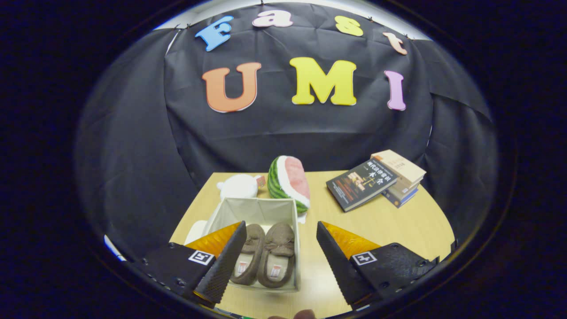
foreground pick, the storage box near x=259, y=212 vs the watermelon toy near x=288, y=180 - The storage box
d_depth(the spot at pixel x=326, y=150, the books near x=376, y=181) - 0.313 m
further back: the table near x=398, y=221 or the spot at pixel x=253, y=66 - The spot at pixel x=253, y=66
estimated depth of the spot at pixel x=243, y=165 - 0.800 m
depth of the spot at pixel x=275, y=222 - 0.370 m
